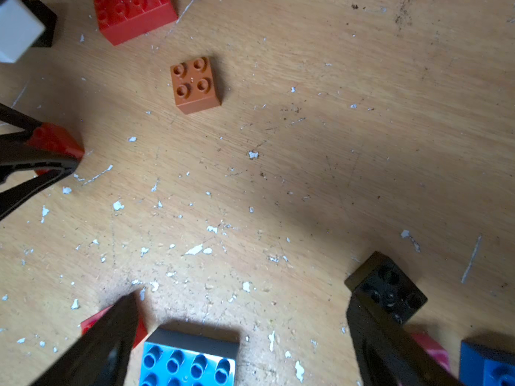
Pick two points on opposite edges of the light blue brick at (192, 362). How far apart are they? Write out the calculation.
Real span ≈ 6.2 cm
Edge pixels: (142, 358), (236, 366)
Apparent span = √((236 − 142)² + (366 − 358)²) = 94 px
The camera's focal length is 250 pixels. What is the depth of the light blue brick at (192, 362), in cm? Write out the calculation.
Distance = focal length × real span ÷ apparent span = 250 × 6.2 ÷ 94 = 16.5 cm
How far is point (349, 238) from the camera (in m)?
0.178
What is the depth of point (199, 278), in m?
0.188
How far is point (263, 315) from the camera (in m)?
0.178
